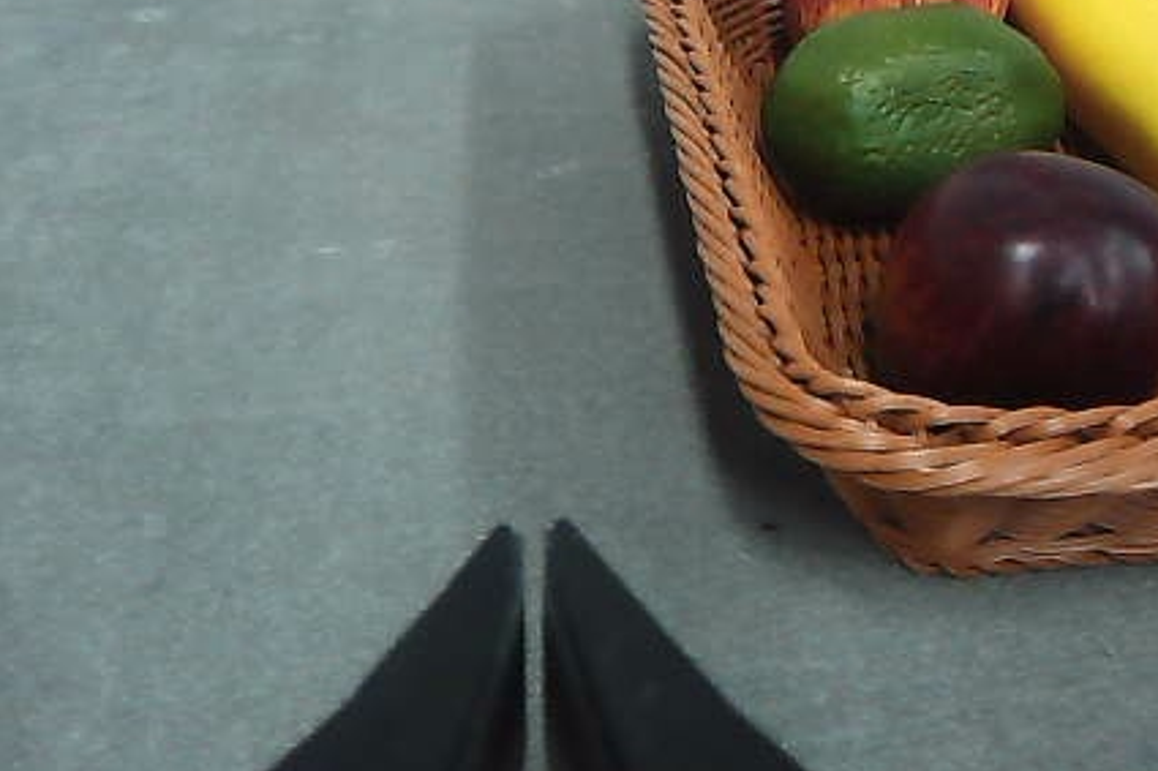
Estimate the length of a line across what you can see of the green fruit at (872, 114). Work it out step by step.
Physical span: about 7.3 cm
Opposite edges: (775, 159), (1030, 43)
Span in the image = sqrt((1030 - 775)^2 + (159 - 43)^2) = 280 px
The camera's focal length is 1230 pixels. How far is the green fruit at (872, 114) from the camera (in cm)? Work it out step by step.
Depth = focal length * physical span / span in the image = 1230 * 7.3 / 280 = 32.1 cm
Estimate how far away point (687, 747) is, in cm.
8.1
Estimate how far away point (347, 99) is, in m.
0.45
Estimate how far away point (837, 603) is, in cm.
25.5
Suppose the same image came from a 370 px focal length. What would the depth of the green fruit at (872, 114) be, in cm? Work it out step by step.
Depth = focal length * physical span / span in the image = 370 * 7.3 / 280 = 9.6 cm
